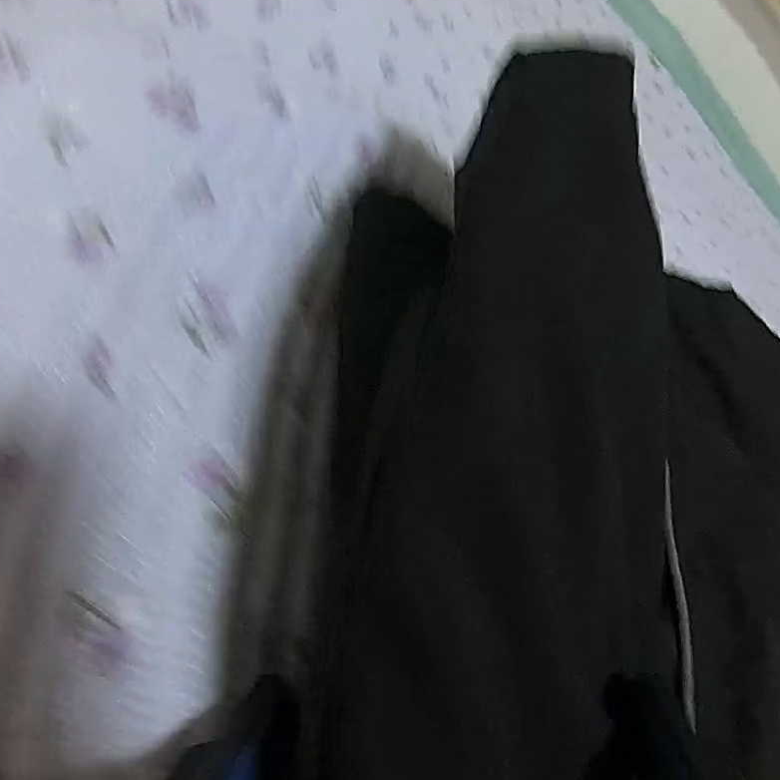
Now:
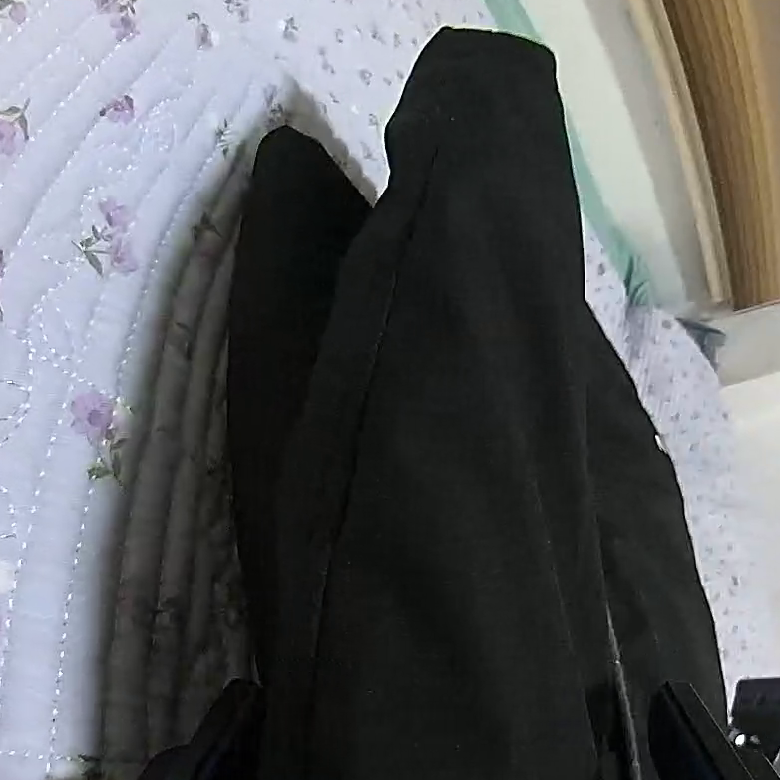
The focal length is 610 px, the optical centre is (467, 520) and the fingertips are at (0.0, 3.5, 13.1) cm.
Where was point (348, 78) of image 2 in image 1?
[461, 106]
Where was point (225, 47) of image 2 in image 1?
[307, 110]
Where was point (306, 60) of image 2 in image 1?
[408, 98]
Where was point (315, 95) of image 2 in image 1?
[423, 132]
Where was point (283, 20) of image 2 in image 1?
[377, 65]
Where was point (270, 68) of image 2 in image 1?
[363, 118]
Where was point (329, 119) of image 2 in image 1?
[442, 154]
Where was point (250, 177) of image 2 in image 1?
[350, 232]
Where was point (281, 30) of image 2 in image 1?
[375, 74]
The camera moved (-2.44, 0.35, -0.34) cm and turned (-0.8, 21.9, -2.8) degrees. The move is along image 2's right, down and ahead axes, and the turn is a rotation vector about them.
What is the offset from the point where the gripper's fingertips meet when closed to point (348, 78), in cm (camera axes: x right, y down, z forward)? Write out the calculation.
In image 1: (461, 106)
Lens distortion: too large to triangulate
Depth ≈ 20.3 cm
Right of the camera ≈ -5.0 cm
Down from the camera ≈ -18.6 cm
Offset = (right, down, depth) - fingertips = (-5.0, -18.6, 20.3) - (0.0, 3.5, 13.1) = (-5.0, -22.1, 7.2) cm
Is that point where the fingertips would close? no
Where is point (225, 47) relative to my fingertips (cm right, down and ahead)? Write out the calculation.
In image 1: (307, 110)
Lens distortion: too large to triangulate
Depth ≈ 12.1 cm
Right of the camera ≈ -6.7 cm
Down from the camera ≈ -13.1 cm
Offset = (right, down, depth) - fingertips = (-6.7, -13.1, 12.1) - (0.0, 3.5, 13.1) = (-6.7, -16.6, -1.0) cm
Is that point where the fingertips would close? no
